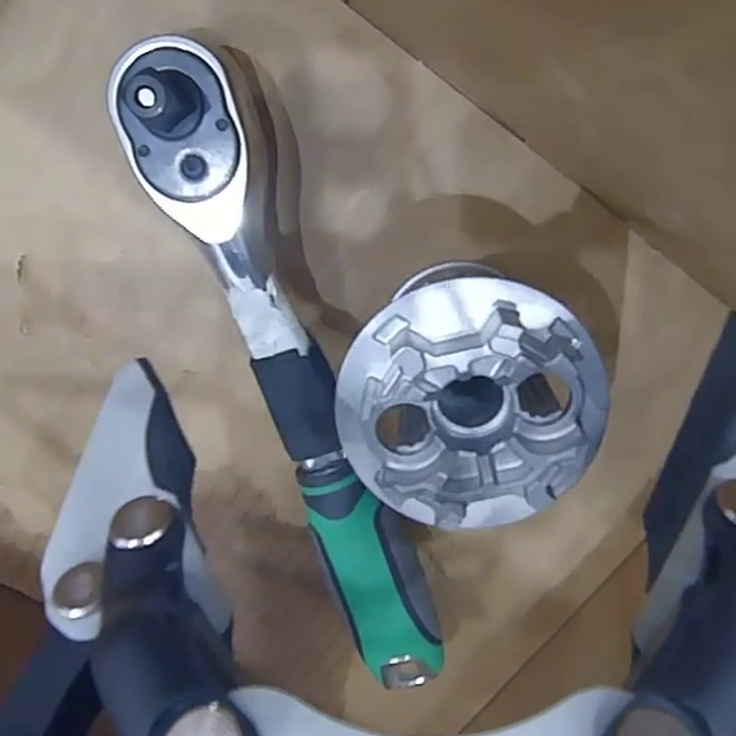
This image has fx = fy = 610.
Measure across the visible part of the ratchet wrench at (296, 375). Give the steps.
Physical span ≈ 20.0 cm
Opposite edges: (154, 37), (425, 682)
Apparent span = √((425 − 154)² + (682 − 37)²) = 700 px
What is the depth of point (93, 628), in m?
0.076
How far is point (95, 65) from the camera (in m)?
0.152
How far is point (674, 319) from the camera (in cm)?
18.7
